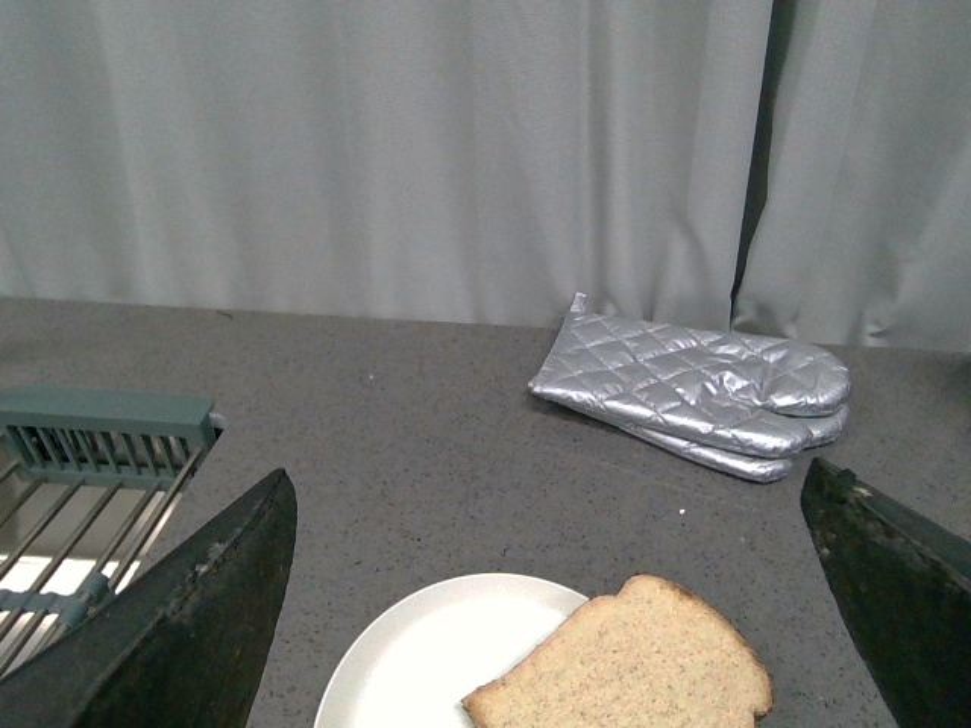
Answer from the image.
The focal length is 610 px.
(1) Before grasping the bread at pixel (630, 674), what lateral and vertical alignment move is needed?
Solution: 64 mm to the right and 222 mm down
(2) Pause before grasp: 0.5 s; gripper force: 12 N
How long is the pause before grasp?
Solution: The pause before grasp is 0.5 s.
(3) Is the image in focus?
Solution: The scene is mostly in focus, though the image looks a little soft and grainy.
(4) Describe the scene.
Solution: A slice of bread rests on the edge of a white plate on a dark grey speckled surface, with silver oven mitts behind it and a grey-green rack at the left. Pale grey curtains hang across the background, and two dark gripper fingers reach in from the sides.
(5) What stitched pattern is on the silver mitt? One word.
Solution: Quilted
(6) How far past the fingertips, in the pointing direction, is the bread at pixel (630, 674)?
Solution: 111 mm
